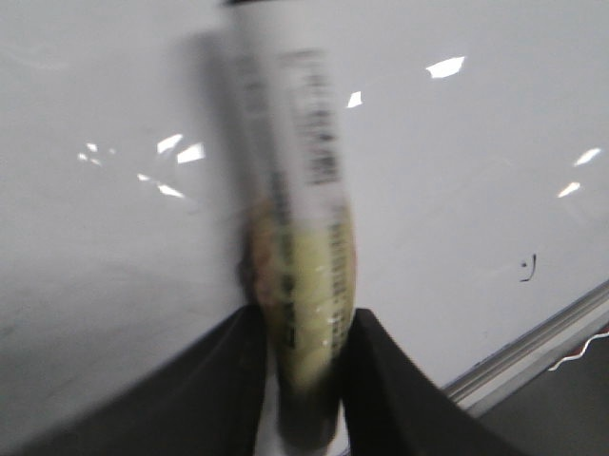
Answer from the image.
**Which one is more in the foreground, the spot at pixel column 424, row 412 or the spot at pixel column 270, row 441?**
spot at pixel column 424, row 412

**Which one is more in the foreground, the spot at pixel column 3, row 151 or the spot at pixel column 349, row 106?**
spot at pixel column 3, row 151

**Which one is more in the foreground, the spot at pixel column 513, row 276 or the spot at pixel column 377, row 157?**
spot at pixel column 377, row 157

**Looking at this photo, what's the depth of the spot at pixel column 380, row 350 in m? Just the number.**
0.092

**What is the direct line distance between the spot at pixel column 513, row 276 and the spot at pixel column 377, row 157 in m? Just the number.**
0.087

